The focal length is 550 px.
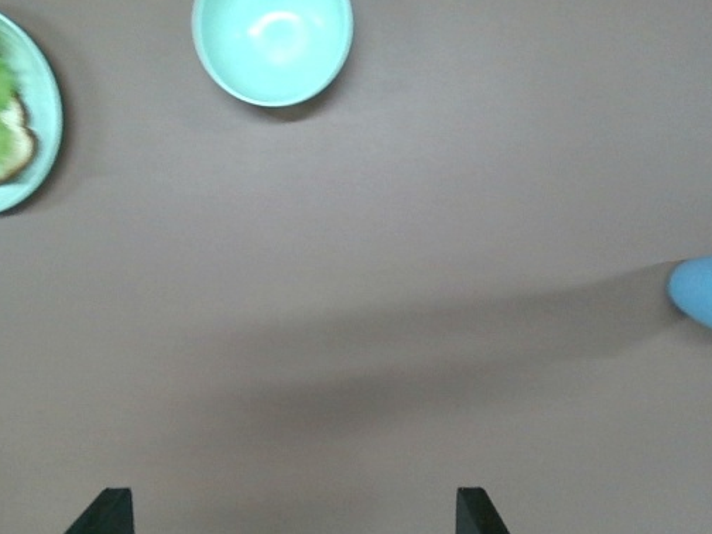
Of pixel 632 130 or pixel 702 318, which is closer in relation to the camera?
pixel 702 318

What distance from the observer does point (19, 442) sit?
0.570 metres

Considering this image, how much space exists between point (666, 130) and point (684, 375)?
0.823 ft

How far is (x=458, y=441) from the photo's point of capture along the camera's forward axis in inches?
22.92

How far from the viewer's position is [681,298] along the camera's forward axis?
0.544m

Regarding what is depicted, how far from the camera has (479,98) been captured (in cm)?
54.2

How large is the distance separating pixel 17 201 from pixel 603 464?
0.662 meters

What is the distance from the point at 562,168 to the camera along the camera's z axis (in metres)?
0.552

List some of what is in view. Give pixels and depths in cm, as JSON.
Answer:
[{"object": "green bowl", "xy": [271, 23], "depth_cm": 52.0}]

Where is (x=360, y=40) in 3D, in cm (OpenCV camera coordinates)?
(0.4, -21.6, 53.3)

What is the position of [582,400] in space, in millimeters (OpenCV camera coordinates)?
(238, 141, 580)

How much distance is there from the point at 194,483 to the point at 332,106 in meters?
0.424

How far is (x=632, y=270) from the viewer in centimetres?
56.6

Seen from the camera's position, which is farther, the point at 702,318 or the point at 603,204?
the point at 603,204

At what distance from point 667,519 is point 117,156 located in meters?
0.699

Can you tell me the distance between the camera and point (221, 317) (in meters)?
0.560

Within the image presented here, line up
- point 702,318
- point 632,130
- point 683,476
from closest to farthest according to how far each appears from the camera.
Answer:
point 702,318, point 632,130, point 683,476

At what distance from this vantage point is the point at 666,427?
58.6 cm
